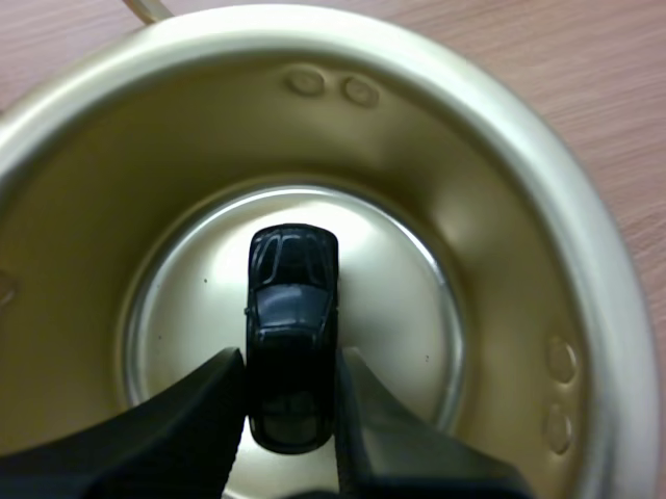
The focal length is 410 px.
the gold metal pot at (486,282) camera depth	123 millimeters
